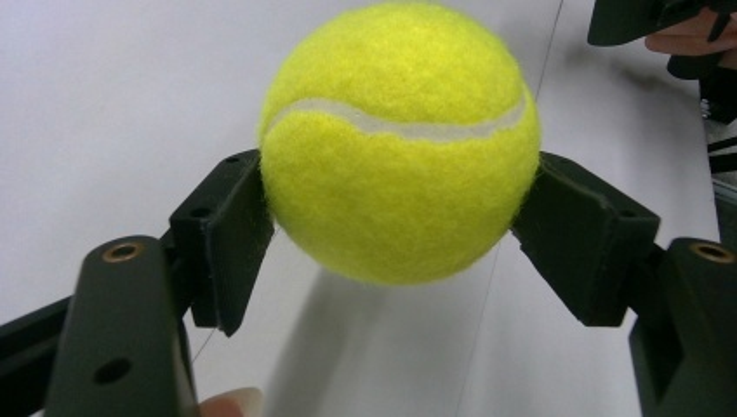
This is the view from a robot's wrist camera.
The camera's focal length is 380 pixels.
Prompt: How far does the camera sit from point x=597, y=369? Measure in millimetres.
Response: It's roughly 149 millimeters from the lens.

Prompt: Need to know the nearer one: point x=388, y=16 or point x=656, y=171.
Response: Point x=388, y=16.

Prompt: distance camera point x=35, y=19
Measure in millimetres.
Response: Maybe 208 millimeters.

